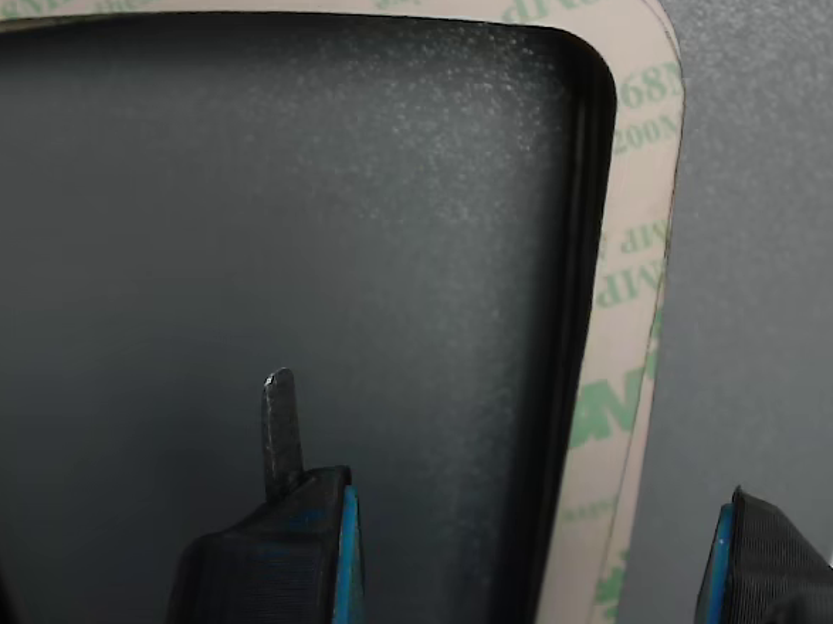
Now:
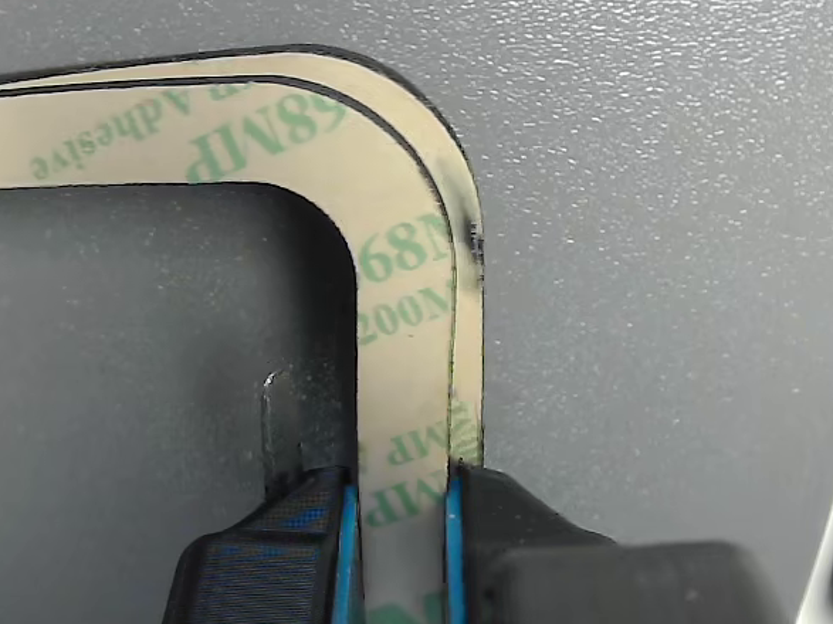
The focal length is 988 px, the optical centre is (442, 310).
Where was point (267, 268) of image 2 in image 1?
[494, 121]
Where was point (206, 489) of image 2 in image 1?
[413, 313]
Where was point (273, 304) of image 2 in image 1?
[495, 150]
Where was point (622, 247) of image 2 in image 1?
[754, 124]
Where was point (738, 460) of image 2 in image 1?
[830, 304]
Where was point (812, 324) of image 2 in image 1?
out of view
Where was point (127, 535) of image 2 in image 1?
[330, 359]
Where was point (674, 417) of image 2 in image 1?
[786, 263]
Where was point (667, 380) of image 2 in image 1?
[782, 232]
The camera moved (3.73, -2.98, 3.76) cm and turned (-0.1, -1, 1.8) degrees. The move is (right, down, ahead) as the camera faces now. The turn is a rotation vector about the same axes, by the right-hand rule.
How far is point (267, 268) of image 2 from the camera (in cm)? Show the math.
Match in image 1: (494, 121)
Lens distortion: small
With the camera's turn undone = (494, 121) rotated by (0.1, 1, -1.8) degrees = (505, 117)
Disparity in x = 505 − 267 = 238 px
Pixels from centre = 505 − 442 = 63 px
Depth = (focal length × move right − pixels from centre × move ahead) ÷ disparity = (988 × 3.73 − 63 × 3.76) ÷ 238 = (3685.24 − 236.88) ÷ 238 = 3448.36 ÷ 238 = 14.5 cm
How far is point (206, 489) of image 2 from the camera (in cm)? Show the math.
Match in image 1: (413, 313)
Lens distortion: too large to triangulate
Depth ≈ 15.7 cm
